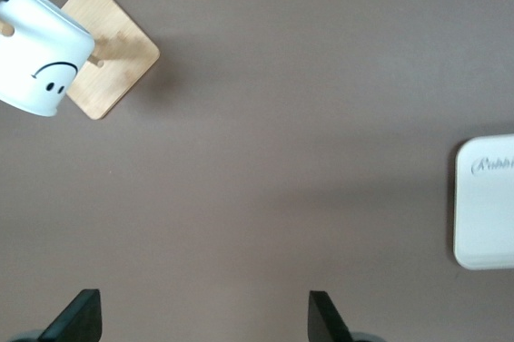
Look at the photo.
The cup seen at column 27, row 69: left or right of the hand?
left

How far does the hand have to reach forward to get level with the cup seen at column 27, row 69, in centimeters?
15.0 centimeters

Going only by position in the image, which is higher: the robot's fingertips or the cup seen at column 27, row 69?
the cup seen at column 27, row 69

